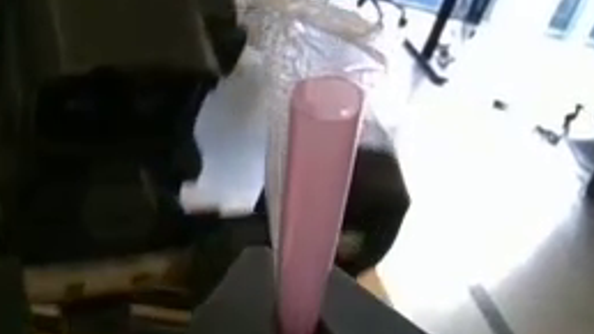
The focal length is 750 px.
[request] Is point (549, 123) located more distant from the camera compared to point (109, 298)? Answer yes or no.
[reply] yes
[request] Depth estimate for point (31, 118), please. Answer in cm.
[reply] Close to 18.9 cm.
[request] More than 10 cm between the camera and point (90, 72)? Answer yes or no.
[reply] yes
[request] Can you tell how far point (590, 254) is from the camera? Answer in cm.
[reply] Point (590, 254) sits about 319.8 cm away.
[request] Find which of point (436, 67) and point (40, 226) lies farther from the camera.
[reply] Point (436, 67) sits farther back.
